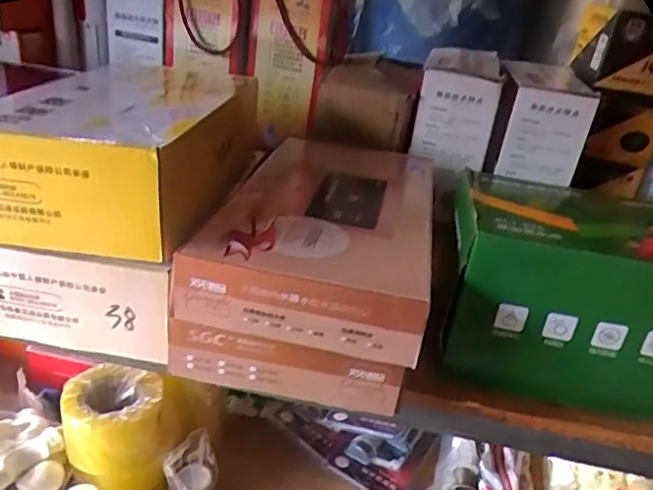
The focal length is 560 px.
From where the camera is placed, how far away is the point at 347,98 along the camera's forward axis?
70.3 cm

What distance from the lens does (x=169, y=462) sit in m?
0.788

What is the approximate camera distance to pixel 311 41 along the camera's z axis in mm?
747

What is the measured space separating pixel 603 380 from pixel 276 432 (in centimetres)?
70.5

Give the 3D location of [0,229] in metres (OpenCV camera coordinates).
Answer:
(-0.235, -0.011, 0.406)

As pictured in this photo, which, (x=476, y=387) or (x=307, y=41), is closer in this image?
(x=476, y=387)

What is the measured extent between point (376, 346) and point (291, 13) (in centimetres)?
49.8

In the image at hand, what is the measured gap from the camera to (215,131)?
1.595ft

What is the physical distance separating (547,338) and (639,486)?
24.47 inches

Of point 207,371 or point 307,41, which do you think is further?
point 307,41

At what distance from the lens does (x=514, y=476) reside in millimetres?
952

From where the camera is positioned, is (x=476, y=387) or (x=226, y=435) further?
(x=226, y=435)

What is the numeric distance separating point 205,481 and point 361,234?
538 millimetres

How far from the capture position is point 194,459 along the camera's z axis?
31.82 inches

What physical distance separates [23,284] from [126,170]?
5.36 inches

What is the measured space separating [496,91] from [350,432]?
62.0cm

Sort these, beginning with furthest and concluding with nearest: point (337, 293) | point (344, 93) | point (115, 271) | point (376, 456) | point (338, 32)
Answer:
point (376, 456)
point (338, 32)
point (344, 93)
point (115, 271)
point (337, 293)

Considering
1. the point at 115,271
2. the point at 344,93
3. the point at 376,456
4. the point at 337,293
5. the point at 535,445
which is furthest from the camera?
the point at 376,456

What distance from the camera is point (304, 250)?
1.395 feet

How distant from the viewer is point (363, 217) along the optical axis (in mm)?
502

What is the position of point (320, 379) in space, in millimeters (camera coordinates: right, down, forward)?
(-5, 102, 428)

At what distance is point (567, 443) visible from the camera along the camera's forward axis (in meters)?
0.461

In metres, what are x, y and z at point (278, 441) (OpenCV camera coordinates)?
(-0.088, 0.362, 1.039)
